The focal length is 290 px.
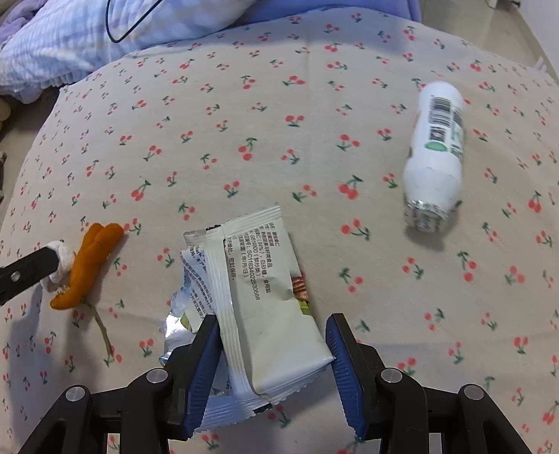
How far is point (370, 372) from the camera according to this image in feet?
0.21

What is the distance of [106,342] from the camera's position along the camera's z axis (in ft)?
0.51

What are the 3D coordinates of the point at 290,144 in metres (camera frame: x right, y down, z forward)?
(0.008, -0.058, 0.197)

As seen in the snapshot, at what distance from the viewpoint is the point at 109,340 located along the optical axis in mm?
156

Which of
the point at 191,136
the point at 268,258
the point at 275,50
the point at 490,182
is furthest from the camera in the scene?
the point at 275,50

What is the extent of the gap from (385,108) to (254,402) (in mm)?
218

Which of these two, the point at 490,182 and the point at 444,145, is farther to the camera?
the point at 490,182

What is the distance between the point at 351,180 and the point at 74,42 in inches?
24.03

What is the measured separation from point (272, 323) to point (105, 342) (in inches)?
5.38

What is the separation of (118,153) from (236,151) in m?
0.12

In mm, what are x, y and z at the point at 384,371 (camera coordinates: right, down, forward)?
(27, 36, 63)

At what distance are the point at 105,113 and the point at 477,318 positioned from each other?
0.38 m

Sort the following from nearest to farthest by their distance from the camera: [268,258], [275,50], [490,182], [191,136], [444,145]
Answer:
[268,258], [444,145], [490,182], [191,136], [275,50]

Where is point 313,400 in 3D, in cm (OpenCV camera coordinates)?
(1.8, 9.1, 13.1)

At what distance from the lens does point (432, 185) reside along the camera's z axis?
142 millimetres

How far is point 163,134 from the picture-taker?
22.1 centimetres

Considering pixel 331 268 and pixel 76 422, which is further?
pixel 331 268

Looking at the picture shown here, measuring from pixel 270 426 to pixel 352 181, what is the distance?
155 mm

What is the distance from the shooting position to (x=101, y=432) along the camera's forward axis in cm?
4.6

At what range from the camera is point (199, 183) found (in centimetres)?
19.4

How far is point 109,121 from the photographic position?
0.24 meters

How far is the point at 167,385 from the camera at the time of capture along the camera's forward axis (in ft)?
0.19

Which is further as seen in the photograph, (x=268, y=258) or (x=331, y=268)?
(x=331, y=268)
